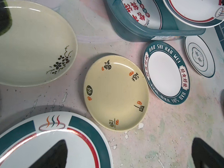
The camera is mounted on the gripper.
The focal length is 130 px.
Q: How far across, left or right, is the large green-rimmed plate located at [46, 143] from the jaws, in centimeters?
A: left: 12.8 centimeters
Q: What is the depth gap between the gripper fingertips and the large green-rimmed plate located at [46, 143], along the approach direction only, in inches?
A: 2.5 inches
